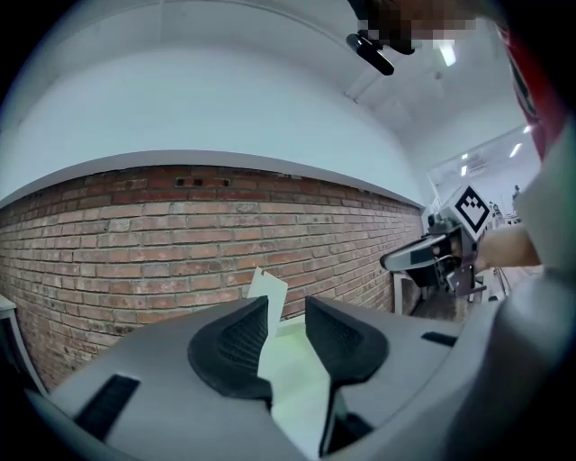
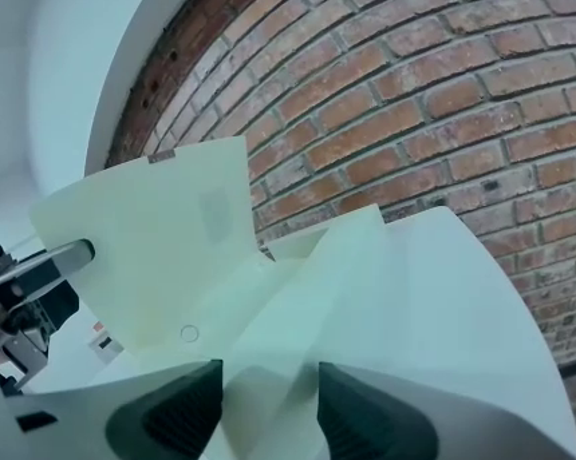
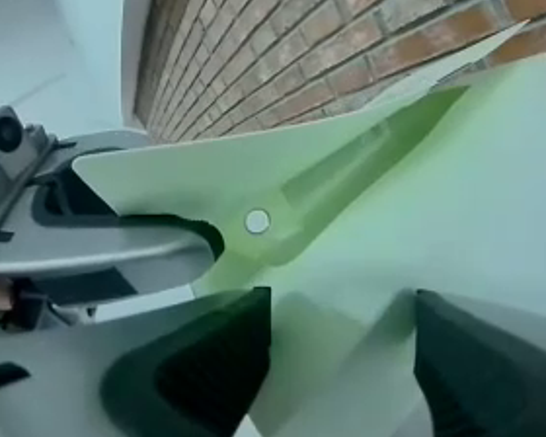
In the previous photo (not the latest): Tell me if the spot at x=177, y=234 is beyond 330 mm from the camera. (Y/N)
N
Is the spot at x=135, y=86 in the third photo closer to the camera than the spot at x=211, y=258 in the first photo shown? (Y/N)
N
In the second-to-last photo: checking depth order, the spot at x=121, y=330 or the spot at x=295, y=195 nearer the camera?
spot at x=121, y=330
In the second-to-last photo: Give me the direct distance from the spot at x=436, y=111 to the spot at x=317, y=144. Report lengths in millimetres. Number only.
233
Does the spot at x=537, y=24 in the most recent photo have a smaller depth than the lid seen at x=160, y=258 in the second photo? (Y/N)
N
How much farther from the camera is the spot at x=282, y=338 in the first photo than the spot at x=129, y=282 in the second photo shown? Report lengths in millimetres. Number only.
244
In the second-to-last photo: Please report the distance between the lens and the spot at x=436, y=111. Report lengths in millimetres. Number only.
301
